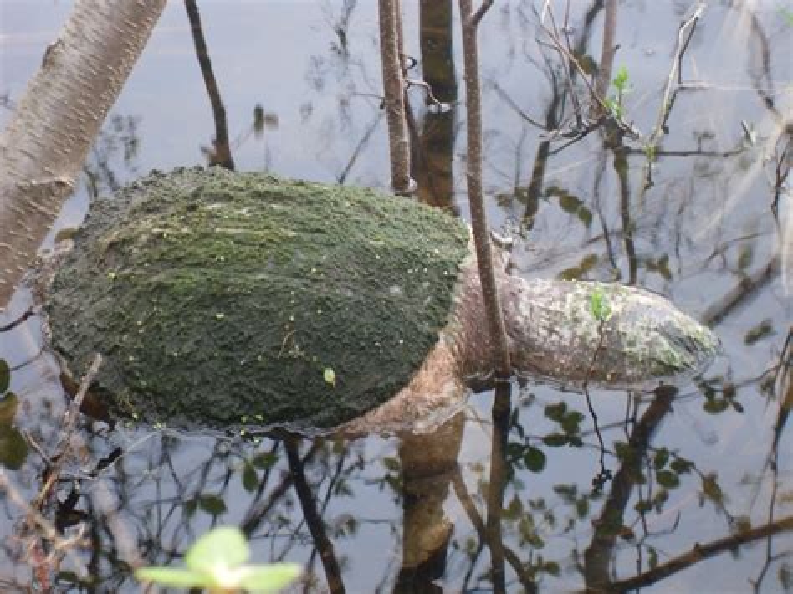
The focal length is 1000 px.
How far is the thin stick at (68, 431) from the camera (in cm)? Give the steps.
Edges: (97, 353), (38, 509)
Real span ≈ 31.4 cm
Span in pixels = √((97 − 38)² + (509 − 353)²) = 167 px
Depth = focal length × real span ÷ span in pixels = 1000 × 31.4 ÷ 167 = 188.0 cm
